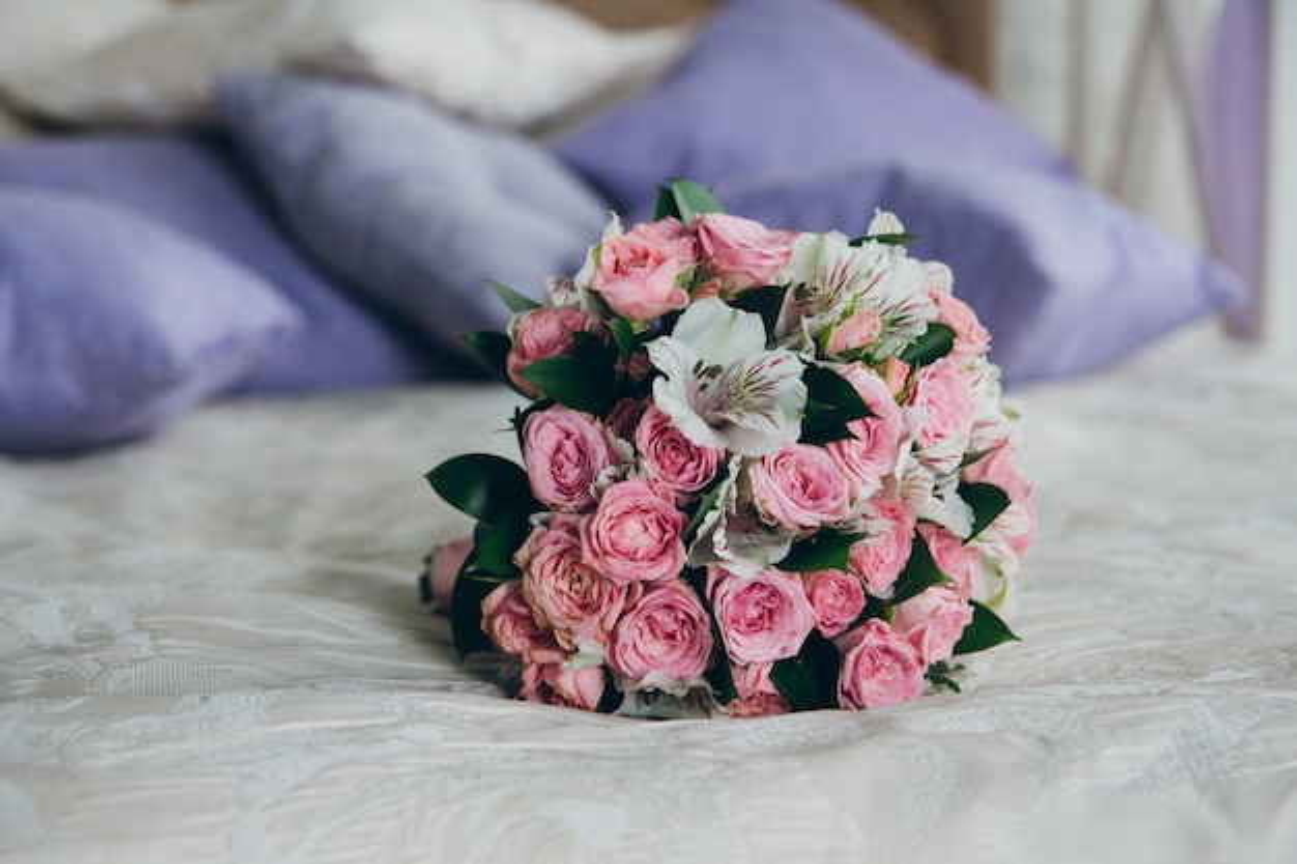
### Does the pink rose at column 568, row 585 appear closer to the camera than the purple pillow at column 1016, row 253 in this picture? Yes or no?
yes

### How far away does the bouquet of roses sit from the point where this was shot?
I'd estimate 0.83 m.

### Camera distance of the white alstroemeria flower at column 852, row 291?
Maybe 0.85 m.

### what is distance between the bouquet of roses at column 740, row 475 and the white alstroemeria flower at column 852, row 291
Best guess: 0.08 m.

